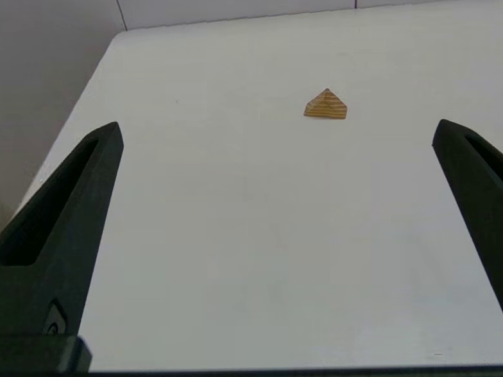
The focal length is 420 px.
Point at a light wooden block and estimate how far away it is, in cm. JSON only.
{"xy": [326, 106], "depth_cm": 48.0}
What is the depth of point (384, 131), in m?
0.451
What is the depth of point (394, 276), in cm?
31.9
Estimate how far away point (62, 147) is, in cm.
48.1
